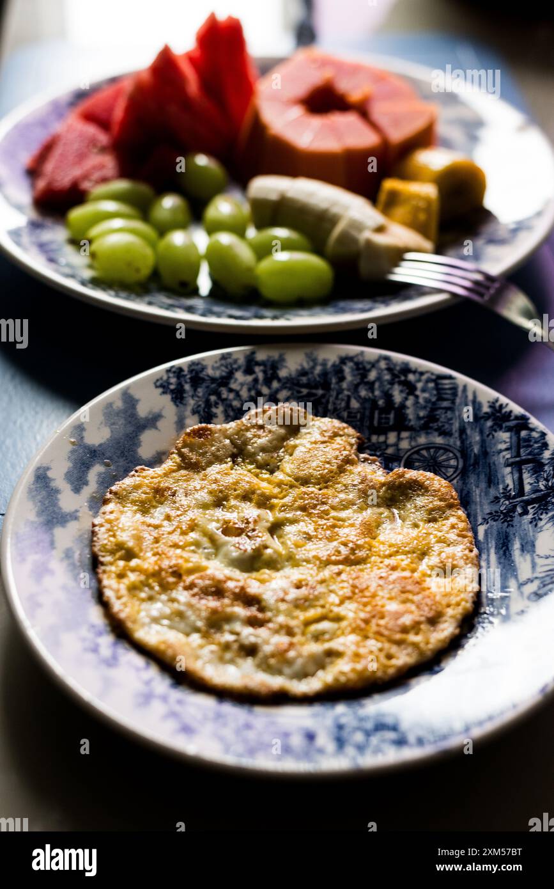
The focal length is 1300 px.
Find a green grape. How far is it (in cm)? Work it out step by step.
Pixel: (294, 276)
Opposite edges: (255, 276), (333, 276)
Span in the image = 333 − 255 = 78 px
Real span ≈ 3.4 cm
Depth = focal length × real span / span in the image = 1300 × 3.4 / 78 = 56.7 cm
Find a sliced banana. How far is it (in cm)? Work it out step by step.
Pixel: (334, 222)
Opposite edges: (248, 185), (430, 251)
Span in the image = √((430 − 248)² + (251 − 185)²) = 194 px
Real span ≈ 8.7 cm
Depth = focal length × real span / span in the image = 1300 × 8.7 / 194 = 58.3 cm
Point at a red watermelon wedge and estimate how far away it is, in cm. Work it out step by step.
Pixel: (225, 66)
Opposite edges: (212, 13), (237, 132)
Span in the image = √((237 − 212)² + (132 − 13)²) = 122 px
Real span ≈ 6.3 cm
Depth = focal length × real span / span in the image = 1300 × 6.3 / 122 = 67.1 cm
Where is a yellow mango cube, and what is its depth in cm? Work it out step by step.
Pixel: (411, 205)
Opposite edges: (381, 185), (438, 223)
Span in the image = √((438 − 381)² + (223 − 185)²) = 69 px
Real span ≈ 3.2 cm
Depth = focal length × real span / span in the image = 1300 × 3.2 / 69 = 60.3 cm
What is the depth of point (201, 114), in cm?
65.8
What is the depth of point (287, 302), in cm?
57.0
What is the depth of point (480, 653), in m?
0.431
